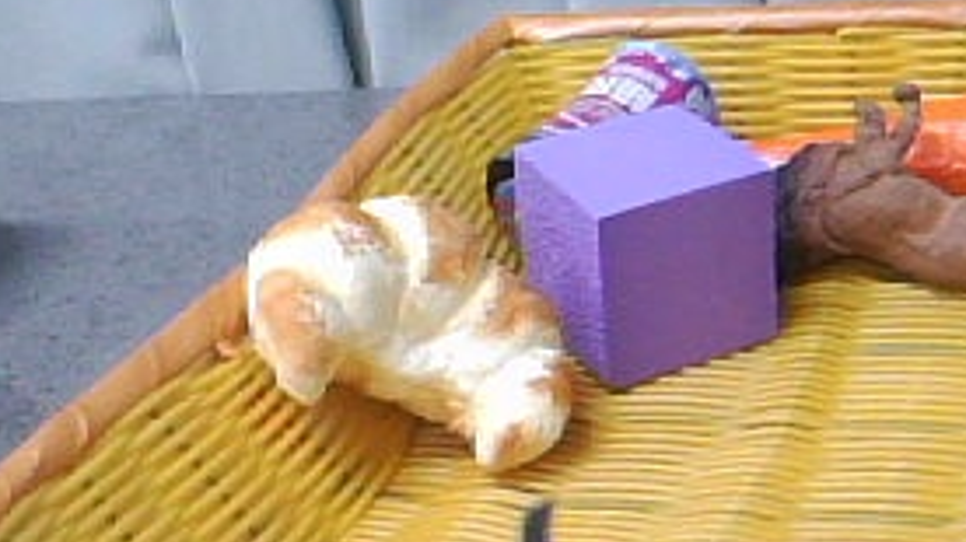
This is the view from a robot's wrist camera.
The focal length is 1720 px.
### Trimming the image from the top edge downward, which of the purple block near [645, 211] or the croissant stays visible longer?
the croissant

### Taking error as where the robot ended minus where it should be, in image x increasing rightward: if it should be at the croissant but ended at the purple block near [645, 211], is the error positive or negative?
positive

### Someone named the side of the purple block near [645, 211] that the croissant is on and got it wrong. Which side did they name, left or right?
right

